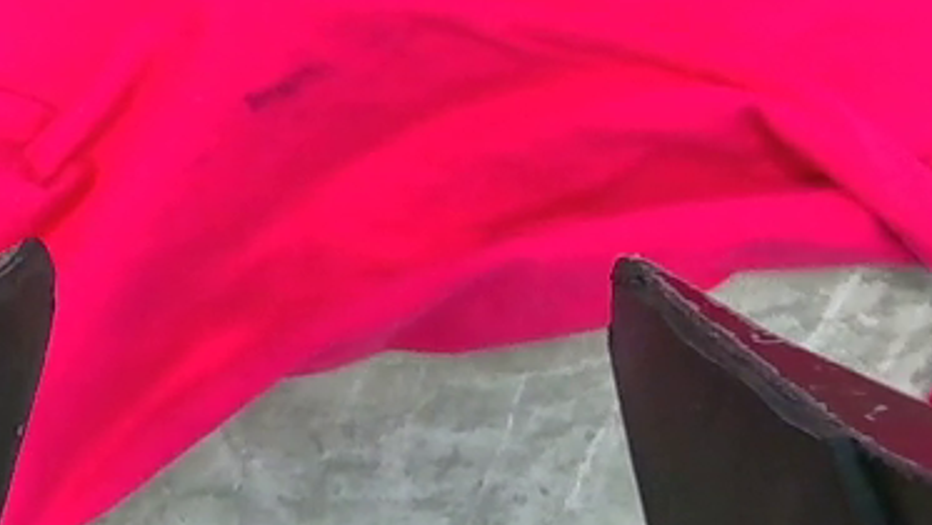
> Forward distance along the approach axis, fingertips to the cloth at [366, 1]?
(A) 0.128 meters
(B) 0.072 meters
A
